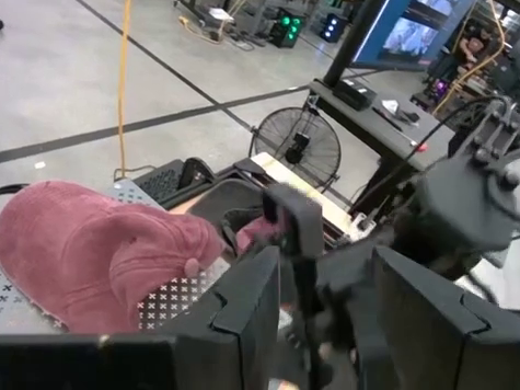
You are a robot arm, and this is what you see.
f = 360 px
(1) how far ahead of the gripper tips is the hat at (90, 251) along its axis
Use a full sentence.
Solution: Only counting the approach direction, the hat at (90, 251) is forward of the fingertip plane by 0.183 metres.
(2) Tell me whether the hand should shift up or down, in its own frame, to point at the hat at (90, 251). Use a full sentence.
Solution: For pointing at the hat at (90, 251), the required vertical shift in the tool frame is down.
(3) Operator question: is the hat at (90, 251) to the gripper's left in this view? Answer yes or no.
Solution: yes
